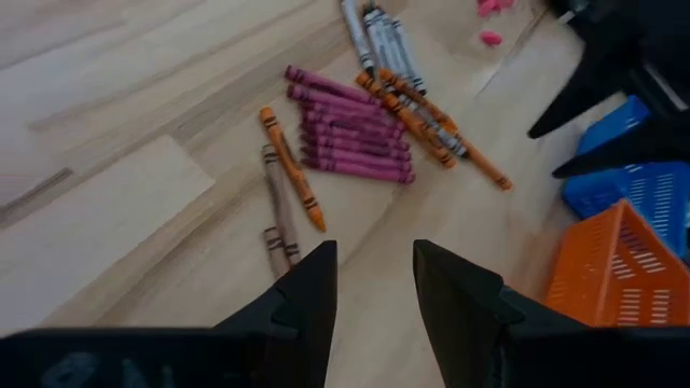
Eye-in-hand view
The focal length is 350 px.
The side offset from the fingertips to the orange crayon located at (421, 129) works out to 2.0 inches right.
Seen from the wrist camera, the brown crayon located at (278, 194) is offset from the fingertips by 2.2 inches left.
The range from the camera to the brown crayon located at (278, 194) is 8.9 inches.
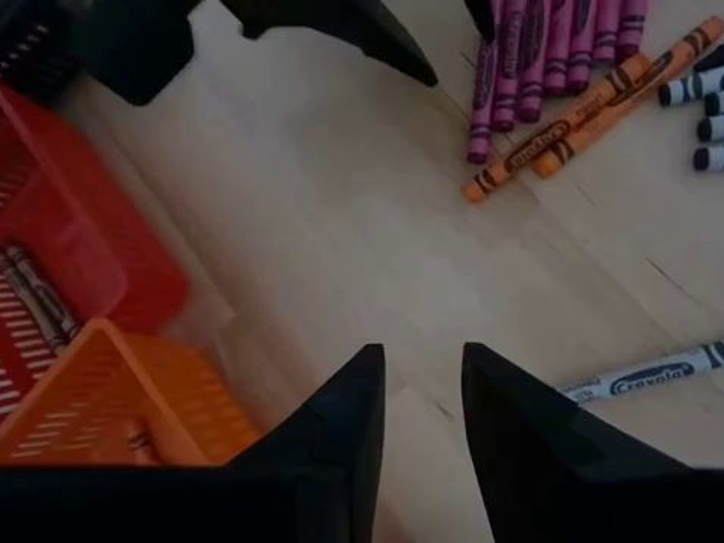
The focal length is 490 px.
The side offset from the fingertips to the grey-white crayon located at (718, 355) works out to 4.4 inches right.
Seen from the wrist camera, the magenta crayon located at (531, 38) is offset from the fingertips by 2.1 inches right.
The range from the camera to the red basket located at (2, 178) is 10.9 inches.
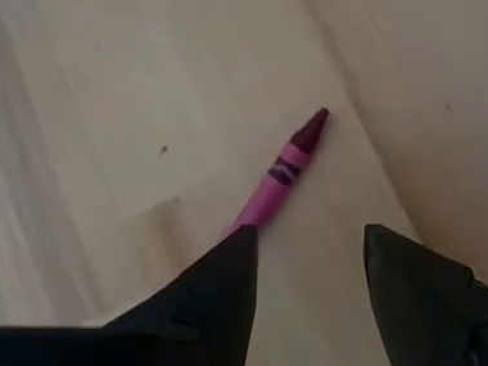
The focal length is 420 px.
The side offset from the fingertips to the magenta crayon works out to 0.6 inches left.
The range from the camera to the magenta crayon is 5.4 inches.
